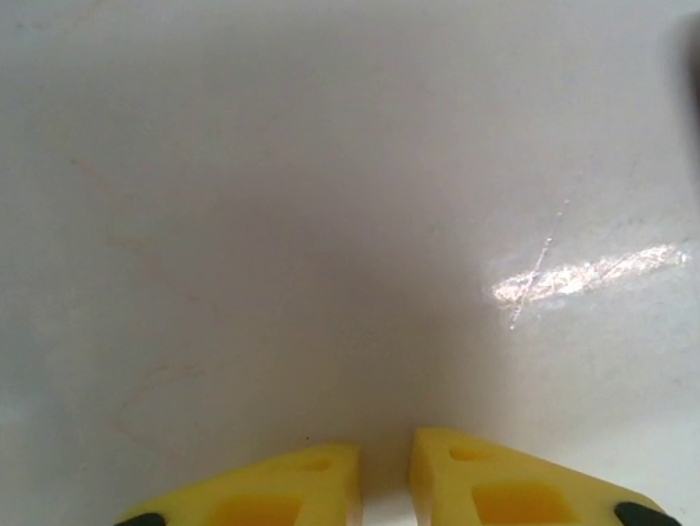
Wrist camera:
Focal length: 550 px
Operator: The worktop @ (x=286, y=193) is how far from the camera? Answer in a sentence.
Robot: It's 2.8 inches away.
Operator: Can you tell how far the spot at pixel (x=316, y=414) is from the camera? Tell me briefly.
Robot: Somewhere near 3.2 inches.
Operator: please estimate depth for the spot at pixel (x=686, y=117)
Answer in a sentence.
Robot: It's 2.7 inches away.
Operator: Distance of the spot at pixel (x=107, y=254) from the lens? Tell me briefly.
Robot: 2.8 inches, roughly.
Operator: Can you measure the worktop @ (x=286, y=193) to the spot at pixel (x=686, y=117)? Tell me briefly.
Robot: Around 2.1 inches, point to point.
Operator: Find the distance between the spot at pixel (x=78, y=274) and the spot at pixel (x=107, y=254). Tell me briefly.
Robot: About 0.2 inches apart.
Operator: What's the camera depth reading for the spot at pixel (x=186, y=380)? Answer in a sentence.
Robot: Its depth is about 3.1 inches.
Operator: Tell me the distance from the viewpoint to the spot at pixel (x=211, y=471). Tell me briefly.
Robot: 3.3 inches.
